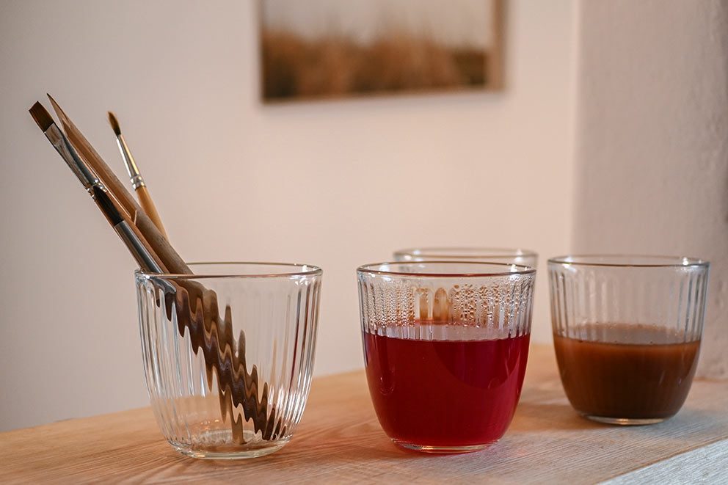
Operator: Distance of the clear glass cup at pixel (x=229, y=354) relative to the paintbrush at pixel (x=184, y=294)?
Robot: The 3D distance between the paintbrush at pixel (x=184, y=294) and the clear glass cup at pixel (x=229, y=354) comes to 3.3 centimetres.
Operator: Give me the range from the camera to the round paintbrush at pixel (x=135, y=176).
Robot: The round paintbrush at pixel (x=135, y=176) lies at roughly 59.7 centimetres from the camera.
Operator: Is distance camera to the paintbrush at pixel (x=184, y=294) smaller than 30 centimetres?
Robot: no
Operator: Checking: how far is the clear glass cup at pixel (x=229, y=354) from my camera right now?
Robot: The clear glass cup at pixel (x=229, y=354) sits 56.1 centimetres from the camera.
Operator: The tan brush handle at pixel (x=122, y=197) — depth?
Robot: From the viewpoint of this photo, the tan brush handle at pixel (x=122, y=197) is 57.2 centimetres away.
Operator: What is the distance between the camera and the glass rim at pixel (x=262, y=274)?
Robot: Along the camera's viewing axis, the glass rim at pixel (x=262, y=274) is 56.5 centimetres out.
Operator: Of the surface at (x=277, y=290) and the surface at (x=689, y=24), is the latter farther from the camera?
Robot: yes
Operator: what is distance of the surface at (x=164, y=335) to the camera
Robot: Seen from the camera, the surface at (x=164, y=335) lies at a depth of 56.5 centimetres.
